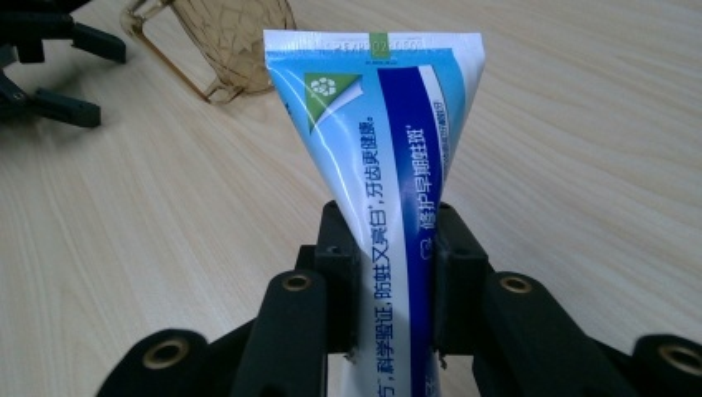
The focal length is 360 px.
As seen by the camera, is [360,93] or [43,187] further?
[43,187]

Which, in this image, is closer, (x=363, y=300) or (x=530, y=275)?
(x=363, y=300)

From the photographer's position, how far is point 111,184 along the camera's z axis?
26.6cm

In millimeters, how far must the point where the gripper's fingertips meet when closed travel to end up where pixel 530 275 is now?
103

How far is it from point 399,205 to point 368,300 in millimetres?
23

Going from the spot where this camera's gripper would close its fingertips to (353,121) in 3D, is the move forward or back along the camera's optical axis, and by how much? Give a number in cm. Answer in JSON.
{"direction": "back", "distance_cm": 3.0}

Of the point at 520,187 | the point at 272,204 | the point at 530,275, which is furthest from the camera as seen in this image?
the point at 272,204

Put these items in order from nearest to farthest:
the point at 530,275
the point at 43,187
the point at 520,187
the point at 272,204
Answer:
the point at 530,275 → the point at 520,187 → the point at 272,204 → the point at 43,187

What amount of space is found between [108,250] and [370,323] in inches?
8.77

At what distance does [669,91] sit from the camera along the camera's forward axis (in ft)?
0.677

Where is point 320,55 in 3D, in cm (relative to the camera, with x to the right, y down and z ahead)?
(-0.7, -3.4, 8.5)

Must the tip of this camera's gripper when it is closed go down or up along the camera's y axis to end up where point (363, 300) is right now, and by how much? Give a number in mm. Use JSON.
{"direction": "down", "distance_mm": 17}

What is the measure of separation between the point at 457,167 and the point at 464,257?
14.6cm

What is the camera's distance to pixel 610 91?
8.46 inches

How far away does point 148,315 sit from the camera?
204 millimetres

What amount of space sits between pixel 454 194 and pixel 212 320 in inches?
5.91

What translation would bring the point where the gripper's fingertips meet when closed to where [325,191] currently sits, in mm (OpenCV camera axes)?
(-24, -11, 109)

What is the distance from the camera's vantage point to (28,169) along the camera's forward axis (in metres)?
0.296

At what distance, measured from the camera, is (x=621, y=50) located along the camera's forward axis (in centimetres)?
22.8

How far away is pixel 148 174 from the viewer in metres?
0.262

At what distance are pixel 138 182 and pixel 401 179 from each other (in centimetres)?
24.4

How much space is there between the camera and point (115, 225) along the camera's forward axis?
24.4 centimetres

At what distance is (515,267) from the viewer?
0.578 feet

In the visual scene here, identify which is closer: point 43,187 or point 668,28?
point 668,28

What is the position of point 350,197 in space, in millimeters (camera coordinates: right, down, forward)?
(0, 0, 82)

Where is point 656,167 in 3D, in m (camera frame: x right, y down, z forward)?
(0.159, -0.016, 0.186)

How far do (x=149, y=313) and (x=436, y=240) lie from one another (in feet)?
0.623
